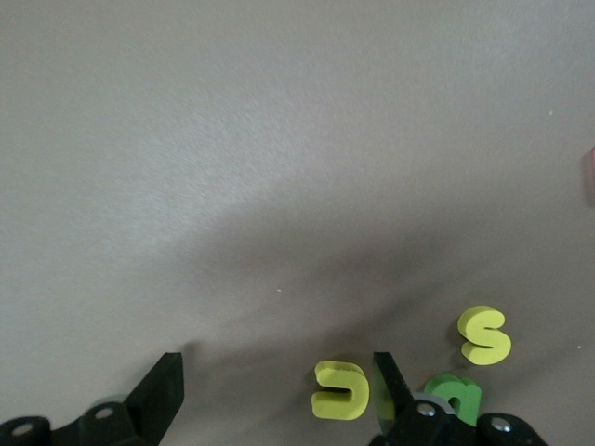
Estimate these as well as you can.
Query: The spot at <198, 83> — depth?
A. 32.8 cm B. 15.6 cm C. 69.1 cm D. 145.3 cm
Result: B.
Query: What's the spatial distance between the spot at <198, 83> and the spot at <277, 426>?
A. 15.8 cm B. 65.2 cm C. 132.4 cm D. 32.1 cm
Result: A.
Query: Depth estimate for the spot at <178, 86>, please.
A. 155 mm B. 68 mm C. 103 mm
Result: A.
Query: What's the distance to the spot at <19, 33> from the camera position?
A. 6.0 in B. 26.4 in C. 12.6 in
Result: A.
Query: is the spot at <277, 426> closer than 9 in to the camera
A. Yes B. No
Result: A.
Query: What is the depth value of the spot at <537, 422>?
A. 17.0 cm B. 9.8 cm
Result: A.
